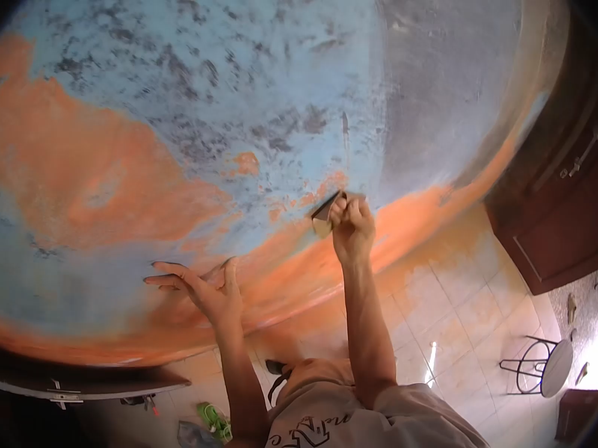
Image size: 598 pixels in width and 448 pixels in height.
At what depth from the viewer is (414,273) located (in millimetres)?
1184

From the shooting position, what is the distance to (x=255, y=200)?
0.886ft

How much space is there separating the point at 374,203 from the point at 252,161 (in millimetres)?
275

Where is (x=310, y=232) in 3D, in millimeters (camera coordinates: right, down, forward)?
(21, 16, 412)

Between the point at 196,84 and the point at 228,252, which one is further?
the point at 228,252

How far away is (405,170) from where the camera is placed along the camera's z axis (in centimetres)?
37.3

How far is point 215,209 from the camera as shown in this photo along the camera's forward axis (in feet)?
0.827

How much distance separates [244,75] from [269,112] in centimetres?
4.5

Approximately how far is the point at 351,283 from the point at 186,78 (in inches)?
14.21

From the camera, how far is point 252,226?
1.030 feet

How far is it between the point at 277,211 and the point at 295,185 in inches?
1.90

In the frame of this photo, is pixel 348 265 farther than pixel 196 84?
Yes

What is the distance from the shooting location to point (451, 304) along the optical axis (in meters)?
1.076

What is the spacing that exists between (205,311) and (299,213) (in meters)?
0.202

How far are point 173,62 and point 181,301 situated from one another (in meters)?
0.439

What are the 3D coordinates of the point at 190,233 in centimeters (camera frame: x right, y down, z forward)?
(-13.5, 1.2, 26.5)

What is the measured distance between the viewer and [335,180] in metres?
0.308

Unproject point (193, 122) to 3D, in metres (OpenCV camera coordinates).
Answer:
(-0.083, -0.080, 0.154)

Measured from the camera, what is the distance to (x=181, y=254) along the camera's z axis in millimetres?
288

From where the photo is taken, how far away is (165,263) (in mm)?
281
